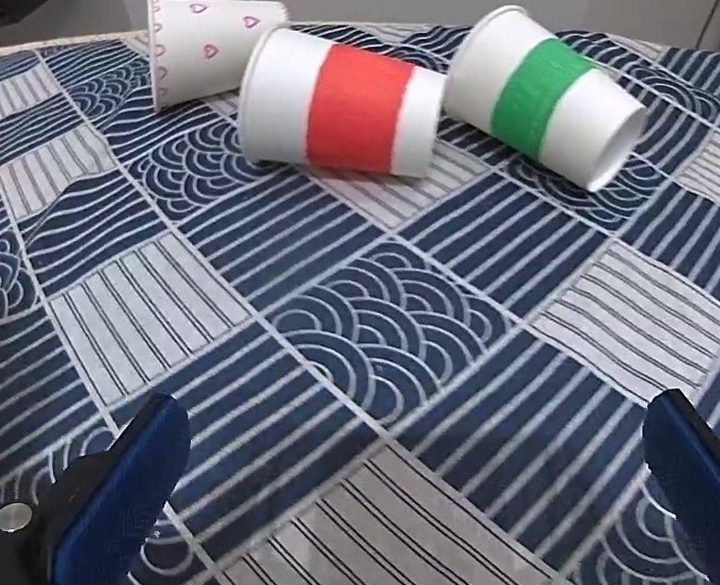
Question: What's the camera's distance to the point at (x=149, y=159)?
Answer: Maybe 30.4 cm.

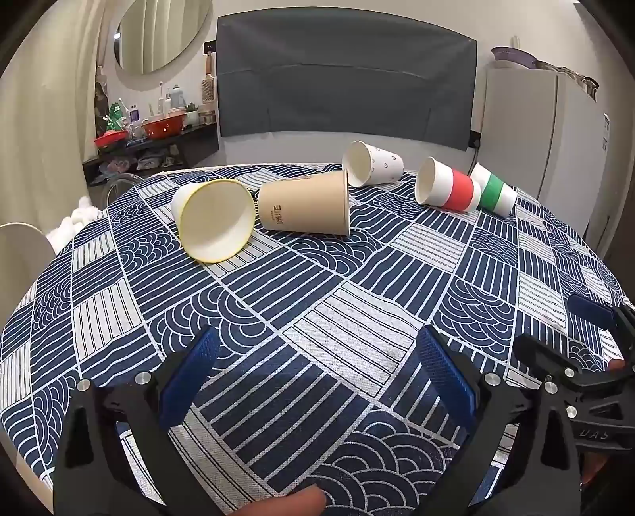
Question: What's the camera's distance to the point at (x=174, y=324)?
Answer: Maybe 15.2 cm.

